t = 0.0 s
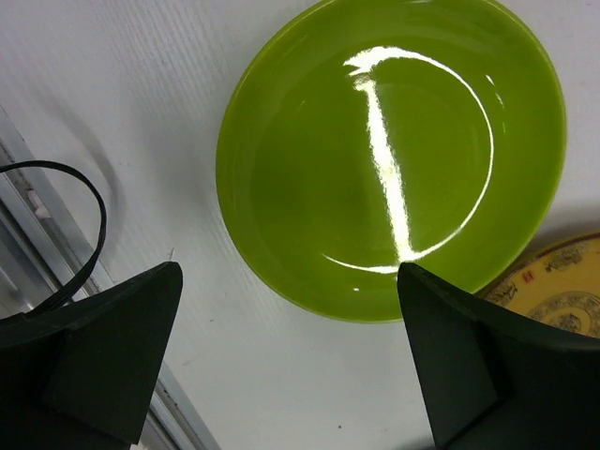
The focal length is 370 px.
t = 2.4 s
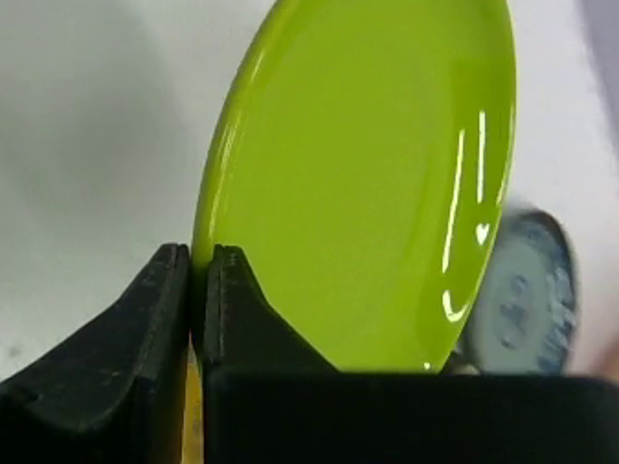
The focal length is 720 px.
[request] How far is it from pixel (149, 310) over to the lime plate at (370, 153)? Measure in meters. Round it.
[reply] Roughly 0.10 metres
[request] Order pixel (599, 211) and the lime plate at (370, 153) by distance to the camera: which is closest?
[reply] The lime plate at (370, 153)
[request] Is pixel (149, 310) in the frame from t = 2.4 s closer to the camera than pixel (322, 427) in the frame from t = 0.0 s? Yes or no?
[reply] Yes
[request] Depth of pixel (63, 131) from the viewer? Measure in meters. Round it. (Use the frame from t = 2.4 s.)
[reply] Roughly 0.28 metres
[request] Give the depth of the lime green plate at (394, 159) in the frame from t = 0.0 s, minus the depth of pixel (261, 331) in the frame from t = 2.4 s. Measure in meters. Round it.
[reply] 0.08 metres
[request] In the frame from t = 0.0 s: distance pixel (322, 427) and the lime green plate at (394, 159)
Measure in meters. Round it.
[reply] Roughly 0.19 metres
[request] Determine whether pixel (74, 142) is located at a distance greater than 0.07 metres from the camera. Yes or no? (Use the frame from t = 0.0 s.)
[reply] Yes
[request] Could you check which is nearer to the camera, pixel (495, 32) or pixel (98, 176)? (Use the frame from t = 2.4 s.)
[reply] Pixel (495, 32)
